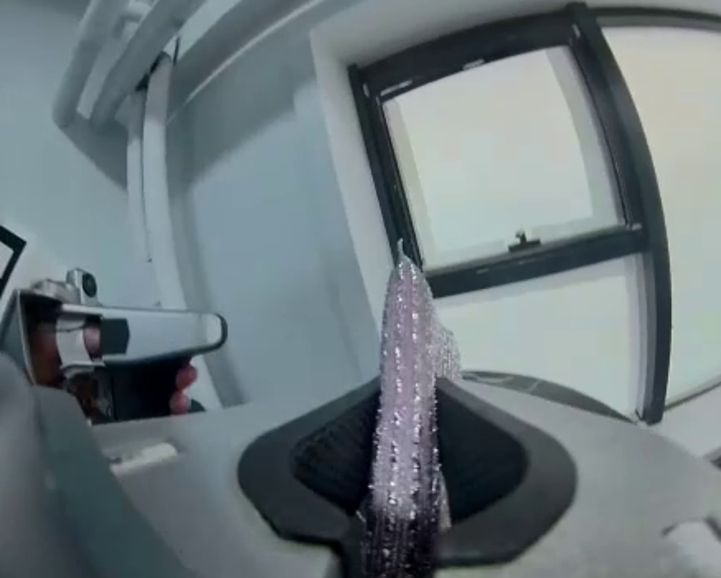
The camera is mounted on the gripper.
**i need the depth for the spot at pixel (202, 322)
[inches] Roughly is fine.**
6 inches

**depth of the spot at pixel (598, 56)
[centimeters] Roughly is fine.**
35 centimeters

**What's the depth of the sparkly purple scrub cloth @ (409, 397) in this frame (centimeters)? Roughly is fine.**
10 centimeters

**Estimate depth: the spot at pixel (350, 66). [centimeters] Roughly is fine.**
74 centimeters

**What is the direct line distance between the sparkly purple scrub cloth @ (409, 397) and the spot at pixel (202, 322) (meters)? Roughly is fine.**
0.14 meters

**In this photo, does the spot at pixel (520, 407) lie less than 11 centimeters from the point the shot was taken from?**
yes

